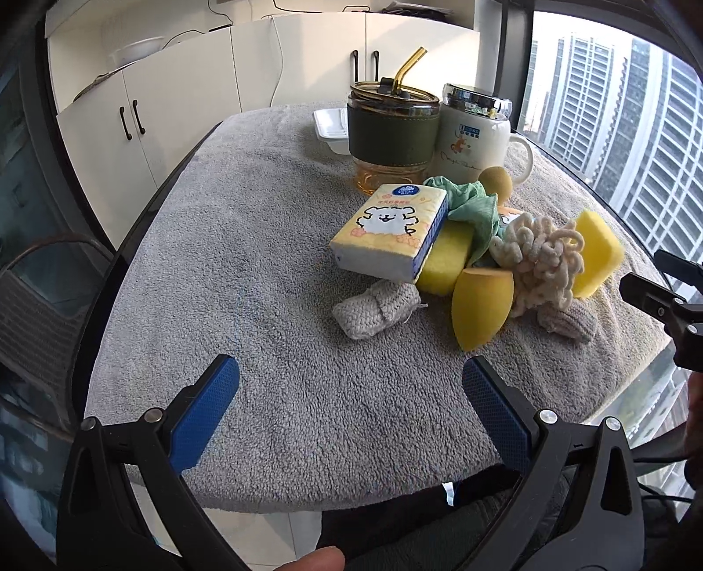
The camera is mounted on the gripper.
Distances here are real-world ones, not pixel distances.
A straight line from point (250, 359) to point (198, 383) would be 7.2 centimeters long.
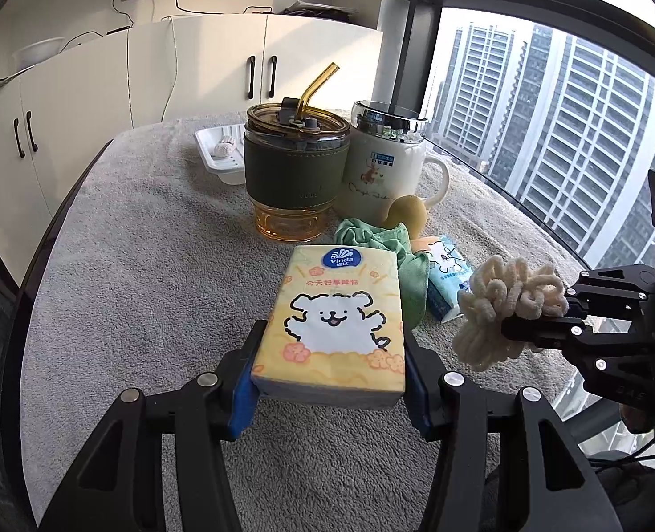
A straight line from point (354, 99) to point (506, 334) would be 88.4 centimeters long.
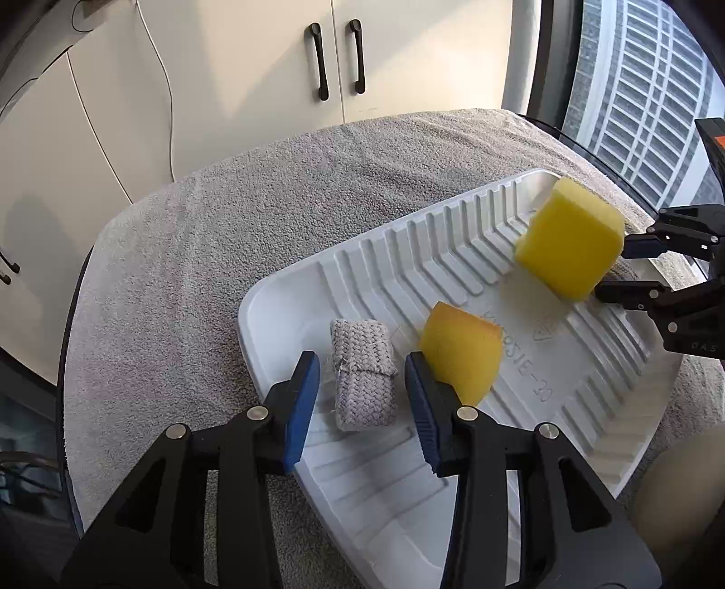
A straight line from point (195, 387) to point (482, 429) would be 14.8 centimeters long.
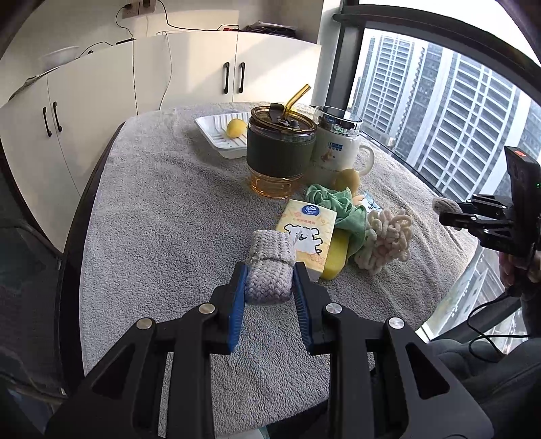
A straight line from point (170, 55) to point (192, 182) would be 59.4 centimeters long.
